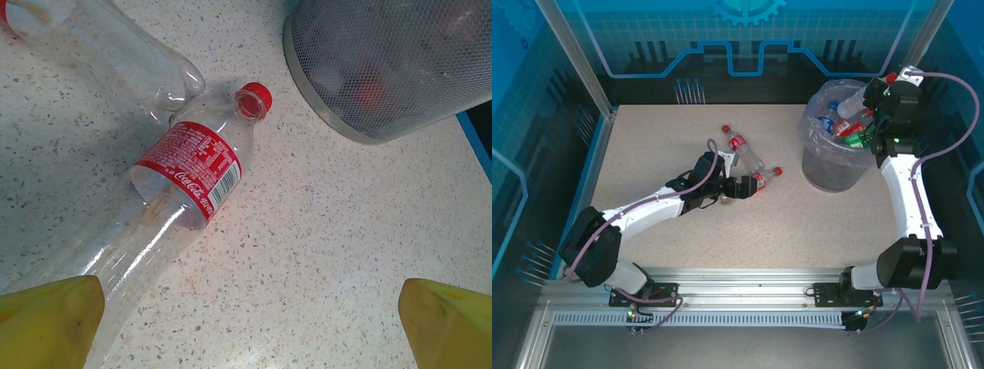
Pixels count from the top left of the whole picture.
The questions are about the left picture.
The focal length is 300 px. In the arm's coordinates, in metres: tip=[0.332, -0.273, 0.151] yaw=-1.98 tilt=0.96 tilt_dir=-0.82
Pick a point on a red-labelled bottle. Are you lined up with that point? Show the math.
Red-labelled bottle: pixel (188, 164)
Spot straight below the gripper: (151, 297)
Gap right in the image ≈ -0.002 m
Gap up in the image ≈ 0.074 m
Image right, in the arm's axes = (cos(yaw), sin(yaw)) = (cos(-1.98), sin(-1.98)) = (-0.398, -0.917)
Image up, in the arm's axes = (-sin(yaw), cos(yaw)) = (0.917, -0.398)
Move = gap right * image right + gap up * image up = -0.002 * (-0.398, -0.917) + 0.074 * (0.917, -0.398) = (0.069, -0.028) m
Goal = tip + move = (0.332, -0.273) + (0.069, -0.028) = (0.401, -0.301) m
Distance to move = sqrt(0.069^2 + (-0.028)^2) = 0.074 m
Lined up (within 0.02 m)? 0.074 >= 0.02, so no
